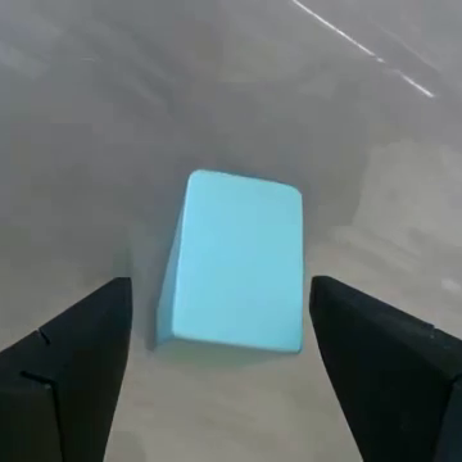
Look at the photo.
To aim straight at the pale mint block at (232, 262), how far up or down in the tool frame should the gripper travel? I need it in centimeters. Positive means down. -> -1.6
